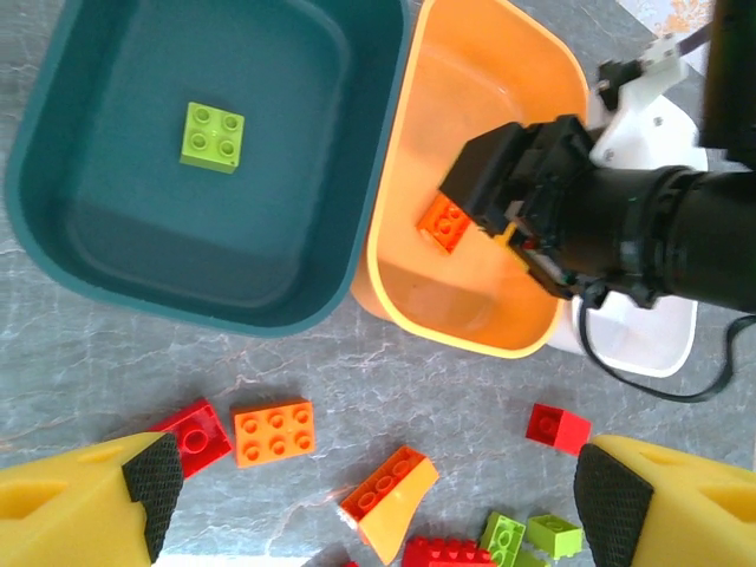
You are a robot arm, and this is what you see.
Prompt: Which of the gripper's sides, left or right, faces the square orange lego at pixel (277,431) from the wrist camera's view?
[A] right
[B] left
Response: B

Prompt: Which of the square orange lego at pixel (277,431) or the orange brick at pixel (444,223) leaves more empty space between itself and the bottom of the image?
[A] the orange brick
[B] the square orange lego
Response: A

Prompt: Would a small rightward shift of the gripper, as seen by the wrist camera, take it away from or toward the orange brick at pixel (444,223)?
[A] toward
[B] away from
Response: A

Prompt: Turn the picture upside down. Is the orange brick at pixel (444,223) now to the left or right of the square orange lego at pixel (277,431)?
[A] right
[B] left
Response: B

